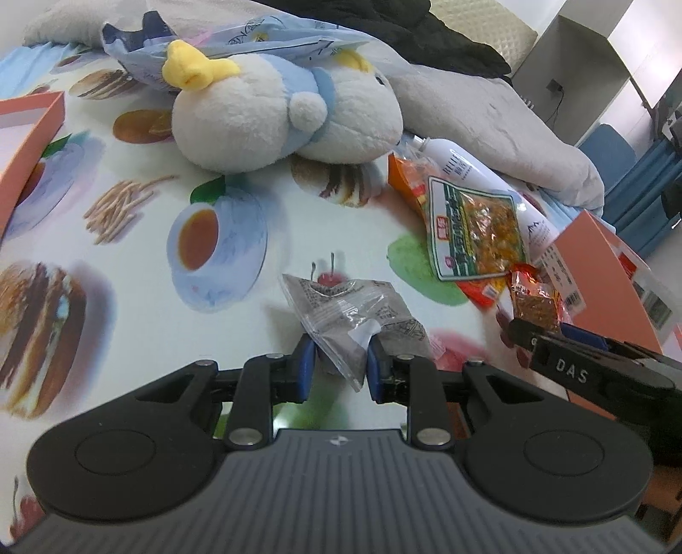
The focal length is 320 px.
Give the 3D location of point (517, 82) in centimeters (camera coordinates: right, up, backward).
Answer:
(116.8, 122.5, -159.3)

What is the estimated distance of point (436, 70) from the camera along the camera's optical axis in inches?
20.58

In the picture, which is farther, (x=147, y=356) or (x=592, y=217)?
(x=592, y=217)

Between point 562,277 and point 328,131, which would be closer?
point 328,131

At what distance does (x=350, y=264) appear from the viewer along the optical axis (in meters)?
0.241

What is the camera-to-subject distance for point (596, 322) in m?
0.246

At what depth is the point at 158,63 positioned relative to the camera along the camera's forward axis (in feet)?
0.619

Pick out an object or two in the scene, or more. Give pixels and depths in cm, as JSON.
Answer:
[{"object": "grey packet", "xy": [353, 320], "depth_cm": 15.0}, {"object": "bed", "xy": [273, 238], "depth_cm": 22.5}]

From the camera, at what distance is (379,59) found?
0.941ft

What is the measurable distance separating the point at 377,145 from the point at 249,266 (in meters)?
0.155

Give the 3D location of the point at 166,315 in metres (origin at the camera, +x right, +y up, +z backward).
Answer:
(-0.098, -0.027, -0.160)

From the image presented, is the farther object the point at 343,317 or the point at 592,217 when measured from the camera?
the point at 592,217

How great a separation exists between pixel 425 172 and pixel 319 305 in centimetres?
20.0

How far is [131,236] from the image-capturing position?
0.176m

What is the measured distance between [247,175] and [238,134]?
0.215ft

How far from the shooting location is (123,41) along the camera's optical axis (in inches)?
7.19

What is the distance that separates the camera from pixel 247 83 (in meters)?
0.180

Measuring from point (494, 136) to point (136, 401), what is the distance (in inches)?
22.66
